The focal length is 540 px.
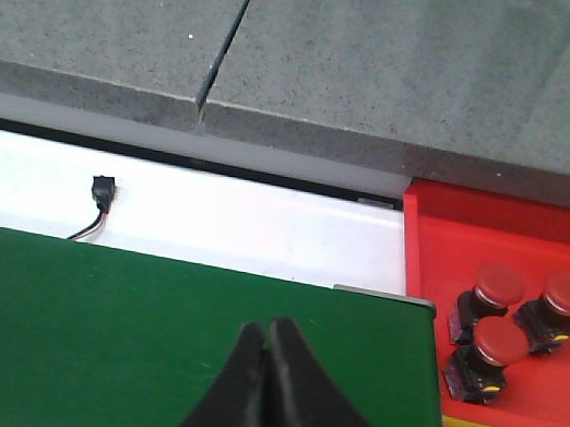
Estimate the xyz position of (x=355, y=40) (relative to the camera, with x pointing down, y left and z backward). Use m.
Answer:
(-0.196, -0.080, -0.620)

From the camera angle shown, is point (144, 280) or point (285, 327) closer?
point (285, 327)

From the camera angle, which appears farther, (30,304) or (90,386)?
(30,304)

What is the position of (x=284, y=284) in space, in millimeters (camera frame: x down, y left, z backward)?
(53, 0, -398)

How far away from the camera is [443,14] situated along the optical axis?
0.70m

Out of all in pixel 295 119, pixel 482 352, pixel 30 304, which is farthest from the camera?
pixel 295 119

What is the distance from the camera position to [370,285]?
19.81 inches

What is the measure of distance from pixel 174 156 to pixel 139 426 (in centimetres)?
32.5

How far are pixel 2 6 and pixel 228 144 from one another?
0.28 m

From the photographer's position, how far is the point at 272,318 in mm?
378

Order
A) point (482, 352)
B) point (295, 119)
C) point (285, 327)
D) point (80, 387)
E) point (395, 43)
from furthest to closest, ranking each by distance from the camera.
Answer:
point (395, 43) > point (295, 119) > point (482, 352) > point (80, 387) > point (285, 327)

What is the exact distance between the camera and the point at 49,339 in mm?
344

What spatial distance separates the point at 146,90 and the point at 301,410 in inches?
18.34

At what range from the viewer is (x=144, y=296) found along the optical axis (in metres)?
0.38

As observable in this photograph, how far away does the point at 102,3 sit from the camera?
0.59 meters

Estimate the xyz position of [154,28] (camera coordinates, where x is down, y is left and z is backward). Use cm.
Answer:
(-19.7, 14.0, -57.5)

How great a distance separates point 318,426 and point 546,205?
1.751 ft

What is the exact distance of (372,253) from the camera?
0.53 m

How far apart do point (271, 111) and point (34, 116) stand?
257 mm

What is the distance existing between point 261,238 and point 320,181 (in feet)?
0.32

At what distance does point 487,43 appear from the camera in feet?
2.16

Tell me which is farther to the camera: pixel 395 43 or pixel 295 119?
pixel 395 43

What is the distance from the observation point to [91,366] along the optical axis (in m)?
0.34
